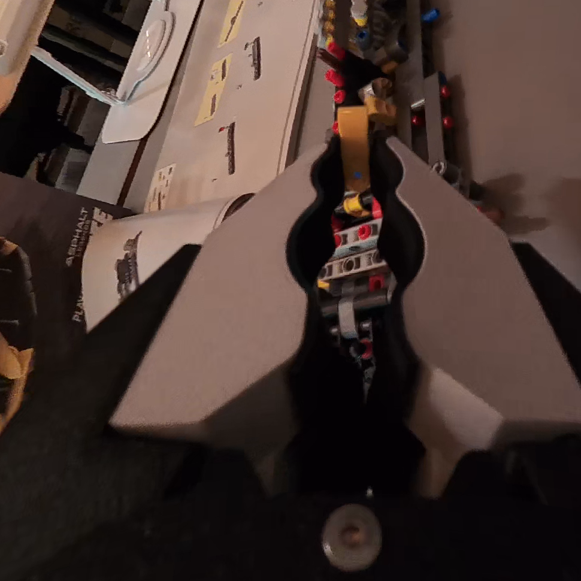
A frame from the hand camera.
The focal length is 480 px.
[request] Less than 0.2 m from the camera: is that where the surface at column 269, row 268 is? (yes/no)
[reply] yes
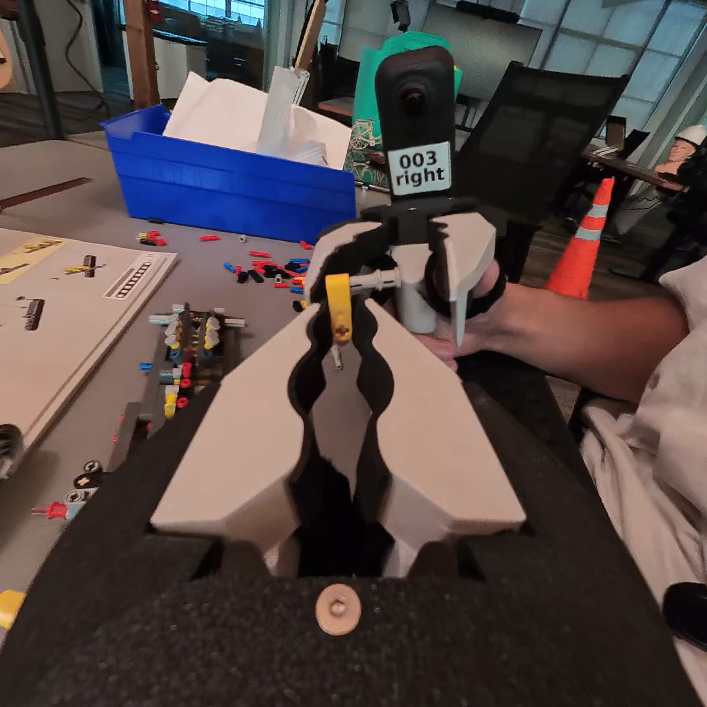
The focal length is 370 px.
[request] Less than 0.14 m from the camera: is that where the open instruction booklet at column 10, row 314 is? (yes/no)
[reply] no
